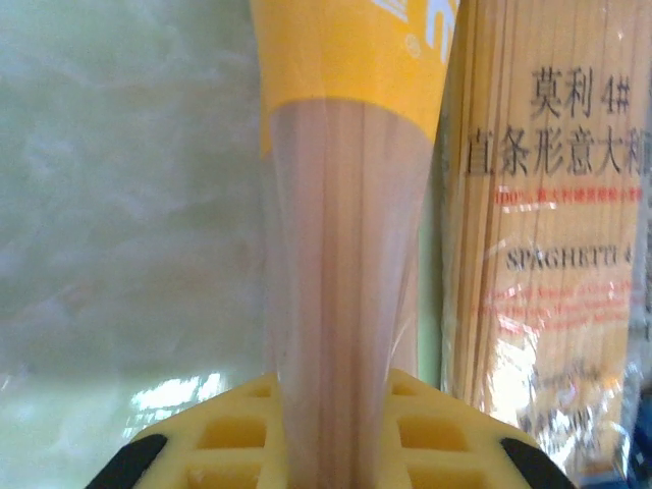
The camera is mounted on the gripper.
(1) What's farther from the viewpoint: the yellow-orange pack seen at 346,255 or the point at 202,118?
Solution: the point at 202,118
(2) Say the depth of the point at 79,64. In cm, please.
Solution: 11.1 centimetres
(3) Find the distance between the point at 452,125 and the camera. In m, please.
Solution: 0.127 metres
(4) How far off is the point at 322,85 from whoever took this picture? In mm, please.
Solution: 67 millimetres
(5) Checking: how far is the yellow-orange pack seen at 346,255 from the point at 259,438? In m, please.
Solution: 0.037 metres
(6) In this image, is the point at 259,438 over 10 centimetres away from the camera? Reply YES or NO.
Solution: NO
